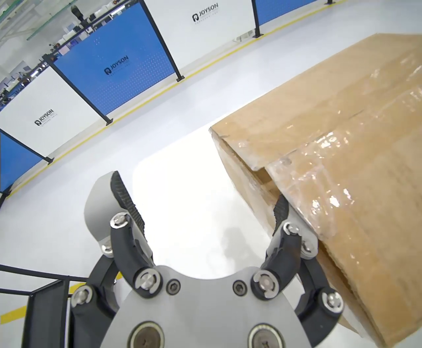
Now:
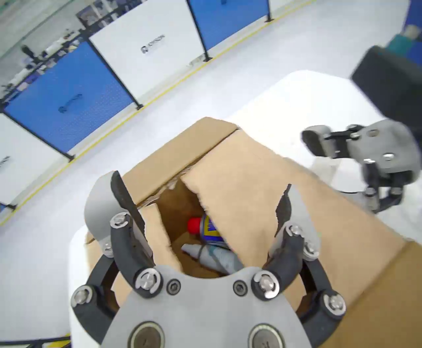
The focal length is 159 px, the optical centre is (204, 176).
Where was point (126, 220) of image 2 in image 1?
on the gripper
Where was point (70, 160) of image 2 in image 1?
[107, 123]
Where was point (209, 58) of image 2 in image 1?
[260, 34]
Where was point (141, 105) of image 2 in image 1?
[182, 77]
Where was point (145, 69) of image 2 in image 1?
[192, 38]
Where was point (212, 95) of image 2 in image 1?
[260, 72]
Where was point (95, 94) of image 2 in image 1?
[140, 60]
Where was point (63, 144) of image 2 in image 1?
[103, 106]
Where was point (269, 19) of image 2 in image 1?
[329, 2]
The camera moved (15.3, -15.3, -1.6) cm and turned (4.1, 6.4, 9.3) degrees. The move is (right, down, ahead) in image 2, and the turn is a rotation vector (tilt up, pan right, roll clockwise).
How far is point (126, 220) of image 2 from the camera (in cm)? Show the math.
In image 1: it moves with the camera, so can't triangulate
Depth ≈ 8.1 cm
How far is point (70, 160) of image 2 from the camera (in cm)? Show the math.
In image 1: (107, 123)
Lens distortion: too large to triangulate
Depth ≈ 248.1 cm
